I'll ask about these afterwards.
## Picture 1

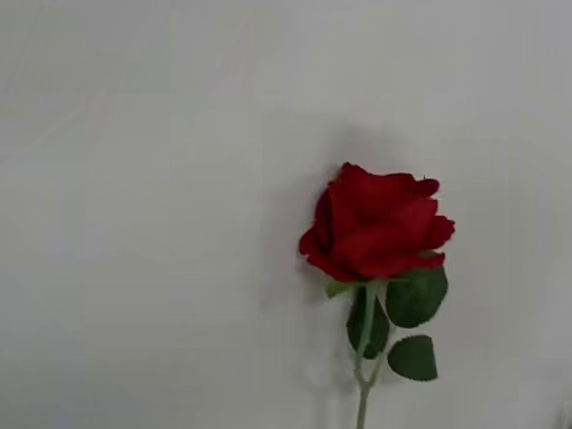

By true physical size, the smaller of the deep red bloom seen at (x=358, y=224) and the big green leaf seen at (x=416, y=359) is the big green leaf.
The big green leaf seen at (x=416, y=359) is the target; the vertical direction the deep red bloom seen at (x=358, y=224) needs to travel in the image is down.
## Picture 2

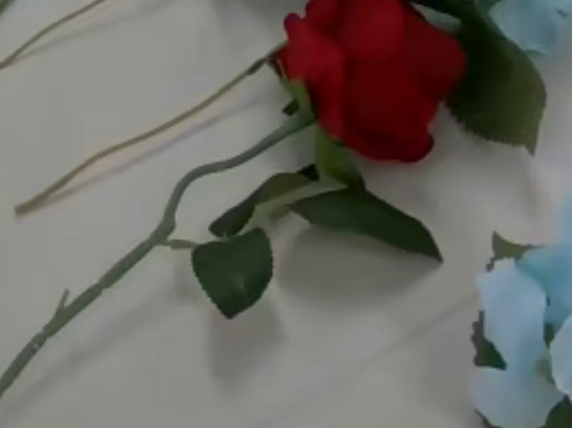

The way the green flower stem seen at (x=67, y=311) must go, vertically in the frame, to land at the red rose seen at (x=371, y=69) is up.
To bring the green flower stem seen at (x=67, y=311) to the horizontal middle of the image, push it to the right.
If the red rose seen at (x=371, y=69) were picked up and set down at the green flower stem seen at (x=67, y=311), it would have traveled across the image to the left.
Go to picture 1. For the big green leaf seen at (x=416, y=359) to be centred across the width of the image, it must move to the left.
